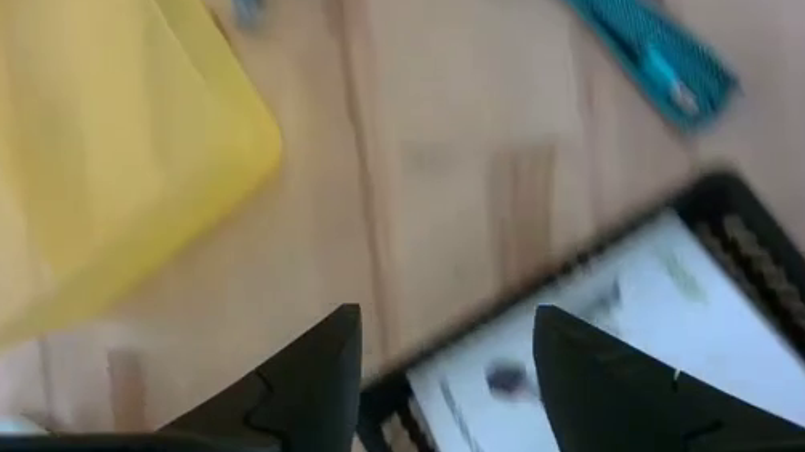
### Find the left/right offset of the white printed card at (x=703, y=321) relative to the tips of the gripper. Report lengths in inches. Roughly is fine. Format: JSON Count right as positive.
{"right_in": 3}

### what's the forward distance to the white printed card at (x=703, y=321) from the fingertips along the approach axis
Report lengths in inches. Roughly is fine. Format: JSON
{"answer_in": 2}

